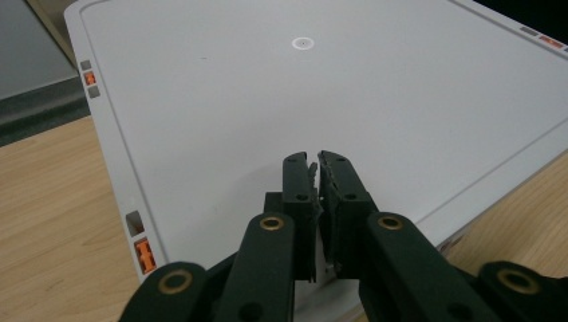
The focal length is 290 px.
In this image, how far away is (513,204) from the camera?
295 mm

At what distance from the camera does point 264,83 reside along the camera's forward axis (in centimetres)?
15.2

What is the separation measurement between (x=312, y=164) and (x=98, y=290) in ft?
0.833

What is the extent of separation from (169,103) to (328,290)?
0.114m

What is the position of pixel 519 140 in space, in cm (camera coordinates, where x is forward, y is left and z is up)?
(12.6, -10.3, 0.9)

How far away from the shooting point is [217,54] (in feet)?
0.553

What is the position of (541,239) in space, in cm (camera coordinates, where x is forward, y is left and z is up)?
(27.3, -24.4, -7.4)

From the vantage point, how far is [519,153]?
0.120 metres

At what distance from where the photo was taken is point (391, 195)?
0.111 metres

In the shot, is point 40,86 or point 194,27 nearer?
point 194,27

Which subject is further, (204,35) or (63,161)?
(63,161)

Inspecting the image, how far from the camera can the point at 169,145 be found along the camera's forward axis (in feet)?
0.419

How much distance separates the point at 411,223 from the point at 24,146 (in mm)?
443

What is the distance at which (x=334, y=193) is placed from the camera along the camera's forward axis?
8.1 centimetres

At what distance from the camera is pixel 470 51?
0.166 meters

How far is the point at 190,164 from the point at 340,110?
2.88 inches

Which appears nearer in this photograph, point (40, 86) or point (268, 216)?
point (268, 216)

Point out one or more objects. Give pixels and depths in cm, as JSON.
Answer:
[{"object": "white lid", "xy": [334, 86], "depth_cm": 15.0}]
